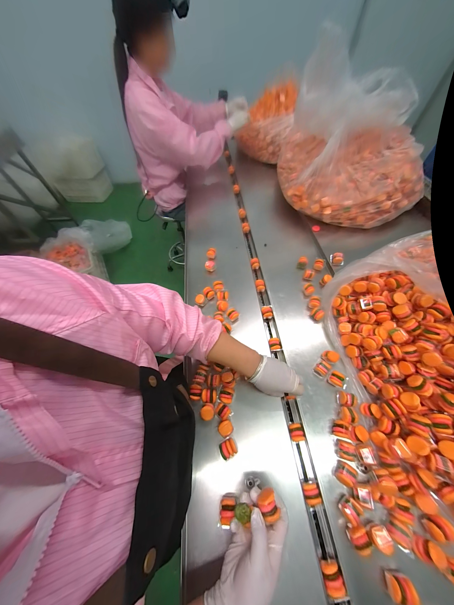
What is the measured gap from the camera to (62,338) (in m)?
0.192

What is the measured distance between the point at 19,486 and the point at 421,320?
677 mm

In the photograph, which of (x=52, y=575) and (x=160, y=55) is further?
(x=160, y=55)

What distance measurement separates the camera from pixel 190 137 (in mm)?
852

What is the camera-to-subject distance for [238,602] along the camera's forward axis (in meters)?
0.247

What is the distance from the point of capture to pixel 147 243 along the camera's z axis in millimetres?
1723

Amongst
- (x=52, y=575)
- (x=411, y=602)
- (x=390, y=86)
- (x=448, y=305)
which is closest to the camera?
(x=52, y=575)

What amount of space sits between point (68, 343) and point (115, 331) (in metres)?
0.046

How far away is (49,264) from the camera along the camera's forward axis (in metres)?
0.222

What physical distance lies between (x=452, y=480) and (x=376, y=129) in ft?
3.153

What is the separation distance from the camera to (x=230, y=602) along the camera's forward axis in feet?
0.823

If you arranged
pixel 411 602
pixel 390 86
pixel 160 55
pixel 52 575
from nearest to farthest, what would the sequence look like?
pixel 52 575, pixel 411 602, pixel 390 86, pixel 160 55

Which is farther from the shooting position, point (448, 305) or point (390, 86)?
point (390, 86)

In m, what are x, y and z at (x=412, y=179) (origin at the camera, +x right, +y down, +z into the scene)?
(0.615, -0.406, 0.639)

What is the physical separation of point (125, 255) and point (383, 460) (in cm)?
195.1

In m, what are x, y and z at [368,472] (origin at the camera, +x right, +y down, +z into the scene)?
(0.281, 0.337, 0.381)

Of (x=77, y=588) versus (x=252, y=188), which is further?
(x=252, y=188)

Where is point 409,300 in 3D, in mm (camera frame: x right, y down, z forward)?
(439, -4, 463)

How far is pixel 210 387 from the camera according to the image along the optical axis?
468 mm

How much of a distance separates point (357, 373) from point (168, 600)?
20.37 inches

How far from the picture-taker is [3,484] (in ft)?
0.496

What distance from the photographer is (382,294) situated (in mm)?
489

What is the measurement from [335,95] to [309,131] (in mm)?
123
